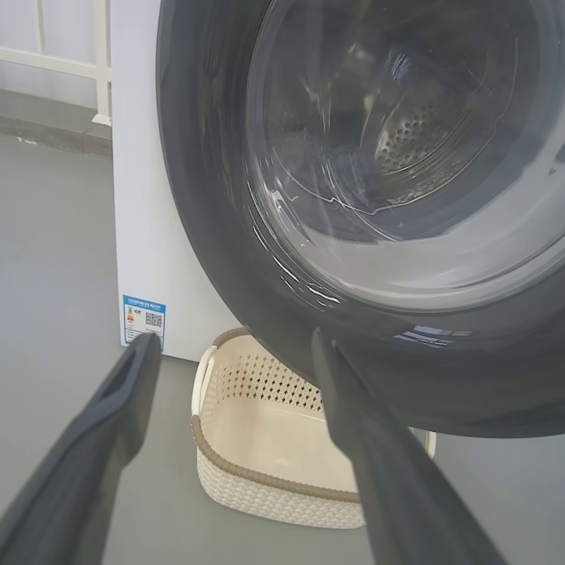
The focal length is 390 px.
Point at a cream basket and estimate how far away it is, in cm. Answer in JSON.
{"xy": [278, 464], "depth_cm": 54.6}
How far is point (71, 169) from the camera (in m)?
1.15
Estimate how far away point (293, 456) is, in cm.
56.0
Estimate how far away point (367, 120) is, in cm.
42.2
